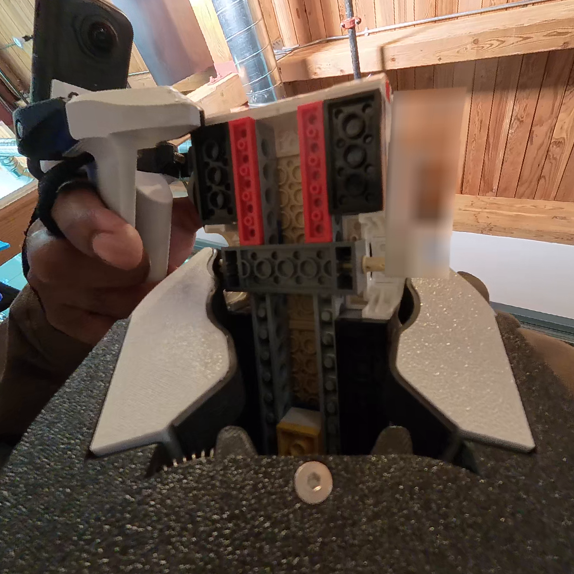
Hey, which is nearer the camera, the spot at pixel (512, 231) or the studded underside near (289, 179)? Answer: the studded underside near (289, 179)
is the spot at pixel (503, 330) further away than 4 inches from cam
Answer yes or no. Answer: no
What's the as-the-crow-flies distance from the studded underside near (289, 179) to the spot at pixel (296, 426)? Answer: 84 millimetres
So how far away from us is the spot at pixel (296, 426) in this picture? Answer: 111 millimetres
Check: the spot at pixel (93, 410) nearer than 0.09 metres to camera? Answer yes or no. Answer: yes
